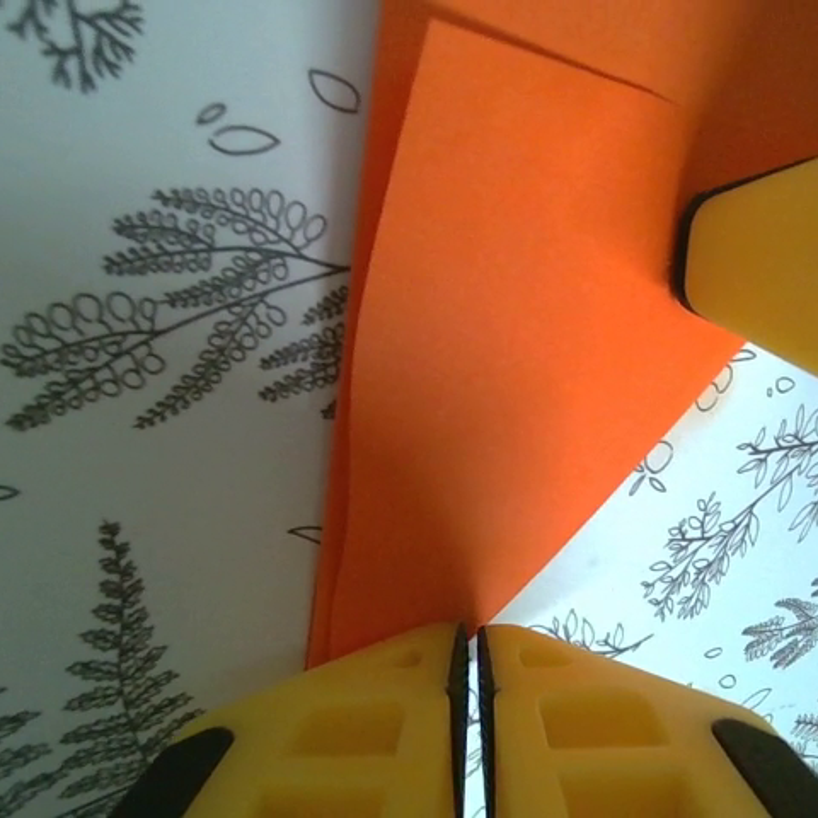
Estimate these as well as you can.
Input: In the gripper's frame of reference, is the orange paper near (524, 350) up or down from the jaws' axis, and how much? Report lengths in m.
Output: Up by 0.042m.
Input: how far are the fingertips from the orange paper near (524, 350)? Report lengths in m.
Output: Around 0.043m.
